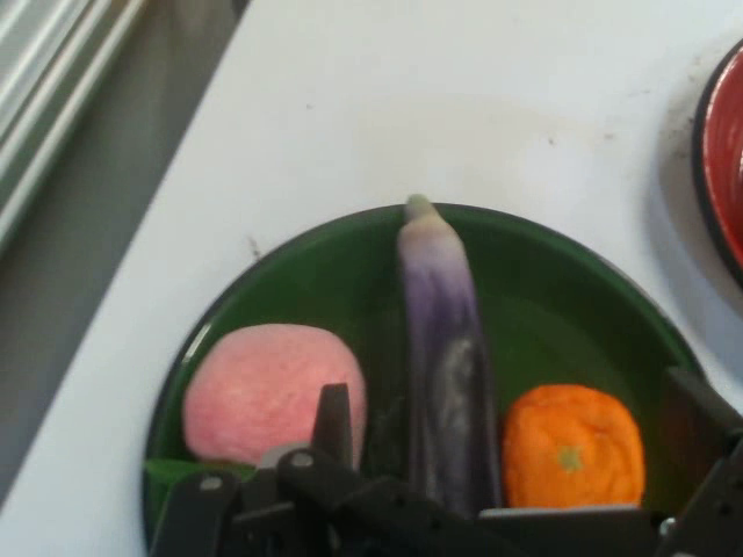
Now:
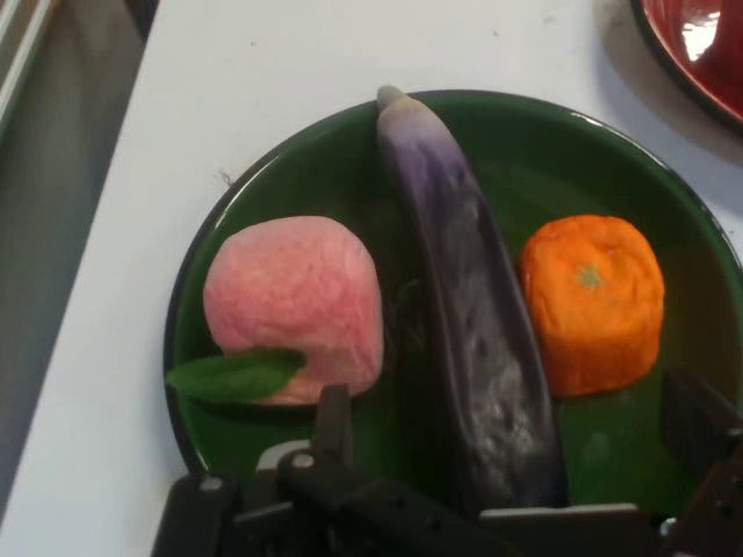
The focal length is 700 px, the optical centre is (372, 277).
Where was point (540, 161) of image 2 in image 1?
[560, 299]
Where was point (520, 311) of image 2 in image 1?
[491, 478]
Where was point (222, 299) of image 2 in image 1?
[201, 411]
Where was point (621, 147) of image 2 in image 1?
[643, 309]
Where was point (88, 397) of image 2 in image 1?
[76, 446]
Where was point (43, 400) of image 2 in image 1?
[35, 440]
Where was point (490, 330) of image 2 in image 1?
[456, 491]
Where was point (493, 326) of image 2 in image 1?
[460, 488]
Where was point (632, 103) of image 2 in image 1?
[674, 248]
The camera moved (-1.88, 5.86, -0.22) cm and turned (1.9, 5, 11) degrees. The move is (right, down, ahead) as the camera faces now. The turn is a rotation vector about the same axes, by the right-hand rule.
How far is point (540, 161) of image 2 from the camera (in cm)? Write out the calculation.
In image 1: (560, 299)
Lens distortion: small
Corrected for the turn = (560, 299) rotated by (-1.9, -5, -11) degrees = (499, 292)
Shift in y = 292 - 161 = 131 px
Pixels from centre = 292 - 277 = 15 px
Depth = (focal length * move down - pixels from centre * move ahead) / shift = (700 * 5.86 - 15 * (-0.22)) / 131 = (4102 - (-3.3)) / 131 = 4105.3 / 131 = 31.3 cm
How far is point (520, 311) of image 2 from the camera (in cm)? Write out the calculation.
In image 1: (491, 478)
Lens distortion: small
Corrected for the turn = (491, 478) rotated by (-1.9, -5, -11) degrees = (468, 480)
Shift in y = 480 - 311 = 169 px
Pixels from centre = 480 - 277 = 203 px
Depth = (focal length * move down - pixels from centre * move ahead) / shift = (700 * 5.86 - 203 * (-0.22)) / 169 = (4102 - (-44.66)) / 169 = 4146.66 / 169 = 24.5 cm
